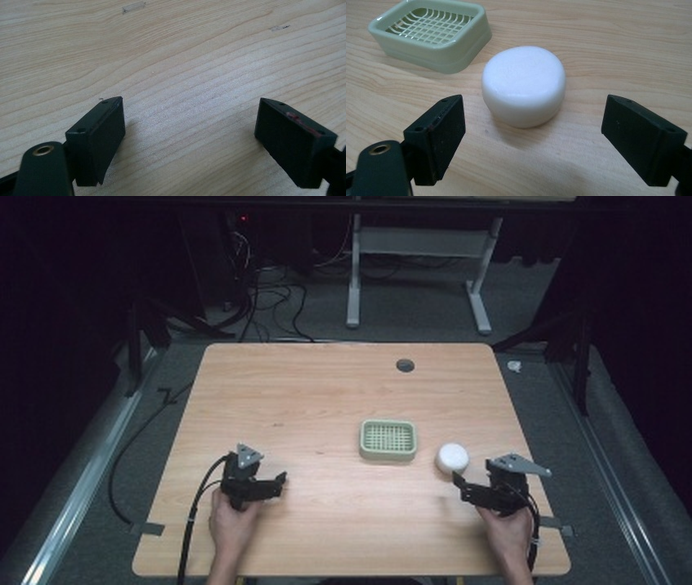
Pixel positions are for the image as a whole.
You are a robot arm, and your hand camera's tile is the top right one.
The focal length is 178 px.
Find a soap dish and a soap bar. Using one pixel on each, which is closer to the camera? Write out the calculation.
Soap dish: at (432, 34), depth ≈ 20.5 cm
Soap bar: at (523, 85), depth ≈ 12.5 cm
Depths: 12.5 < 20.5
Closer: soap bar
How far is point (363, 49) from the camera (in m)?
0.226
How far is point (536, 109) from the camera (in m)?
0.120
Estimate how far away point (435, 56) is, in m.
0.170
